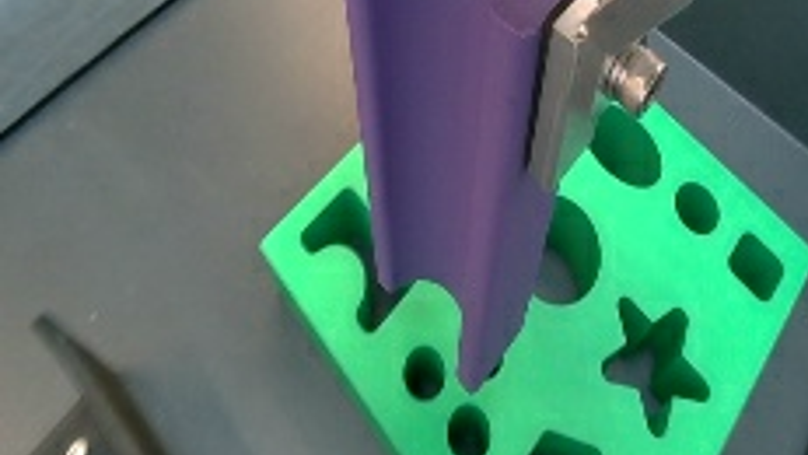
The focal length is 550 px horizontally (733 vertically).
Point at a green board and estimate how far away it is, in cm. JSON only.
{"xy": [666, 288], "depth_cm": 30.4}
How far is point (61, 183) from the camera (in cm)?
37.3
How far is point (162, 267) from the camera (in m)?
0.35
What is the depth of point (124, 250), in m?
0.35
